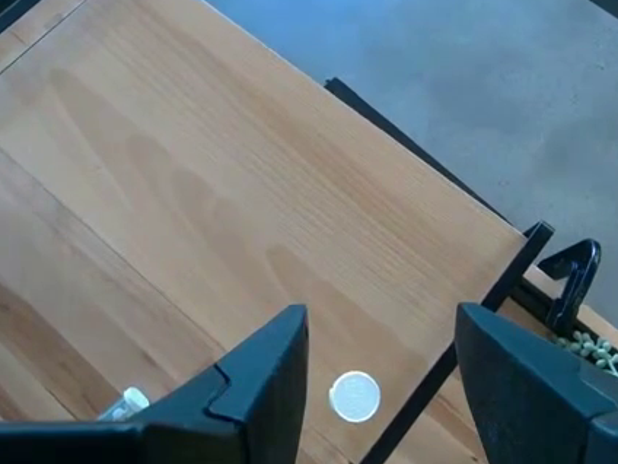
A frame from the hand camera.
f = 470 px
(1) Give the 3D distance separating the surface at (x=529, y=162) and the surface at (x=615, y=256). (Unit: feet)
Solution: Around 1.2ft.
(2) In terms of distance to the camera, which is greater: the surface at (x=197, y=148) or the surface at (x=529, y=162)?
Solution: The surface at (x=529, y=162).
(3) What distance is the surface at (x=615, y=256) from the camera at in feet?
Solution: Around 4.1ft.
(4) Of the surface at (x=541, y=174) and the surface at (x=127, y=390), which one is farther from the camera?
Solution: The surface at (x=541, y=174).
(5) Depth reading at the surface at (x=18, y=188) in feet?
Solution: Around 1.7ft.
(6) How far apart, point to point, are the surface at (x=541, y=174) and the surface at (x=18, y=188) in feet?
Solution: Around 4.2ft.
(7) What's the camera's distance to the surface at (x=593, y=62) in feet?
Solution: Around 4.7ft.
